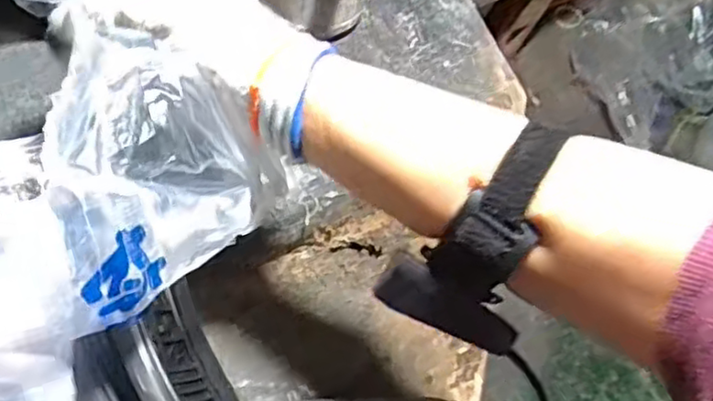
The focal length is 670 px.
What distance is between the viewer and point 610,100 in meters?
1.313

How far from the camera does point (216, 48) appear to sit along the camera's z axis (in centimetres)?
35.0

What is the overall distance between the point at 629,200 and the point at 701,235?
0.029 meters

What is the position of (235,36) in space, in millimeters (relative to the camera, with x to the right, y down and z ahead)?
(-66, -88, 355)

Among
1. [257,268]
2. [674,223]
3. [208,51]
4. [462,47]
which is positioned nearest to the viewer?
[674,223]

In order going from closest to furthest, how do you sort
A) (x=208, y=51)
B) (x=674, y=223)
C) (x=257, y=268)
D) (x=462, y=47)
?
(x=674, y=223), (x=208, y=51), (x=257, y=268), (x=462, y=47)

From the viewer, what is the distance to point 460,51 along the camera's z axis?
59.8 centimetres

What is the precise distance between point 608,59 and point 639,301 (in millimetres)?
1171

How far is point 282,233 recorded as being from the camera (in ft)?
1.669

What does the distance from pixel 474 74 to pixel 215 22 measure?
0.955ft

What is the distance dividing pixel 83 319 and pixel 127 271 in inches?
1.65

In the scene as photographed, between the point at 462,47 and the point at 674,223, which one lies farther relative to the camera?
the point at 462,47

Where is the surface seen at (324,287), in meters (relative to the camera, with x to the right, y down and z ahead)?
(-0.028, 0.069, 0.541)

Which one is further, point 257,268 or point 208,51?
point 257,268

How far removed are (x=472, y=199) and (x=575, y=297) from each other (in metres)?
0.061

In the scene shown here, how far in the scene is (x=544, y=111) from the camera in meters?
1.361

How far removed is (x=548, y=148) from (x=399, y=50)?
11.74 inches

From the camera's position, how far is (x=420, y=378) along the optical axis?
54.6 centimetres

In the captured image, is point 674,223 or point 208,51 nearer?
point 674,223

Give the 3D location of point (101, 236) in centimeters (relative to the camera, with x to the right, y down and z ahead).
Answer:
(-11.2, 1.6, 27.9)

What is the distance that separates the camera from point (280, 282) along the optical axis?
52.7 centimetres

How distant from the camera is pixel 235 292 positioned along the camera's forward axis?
499 mm

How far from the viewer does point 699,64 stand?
1406 millimetres
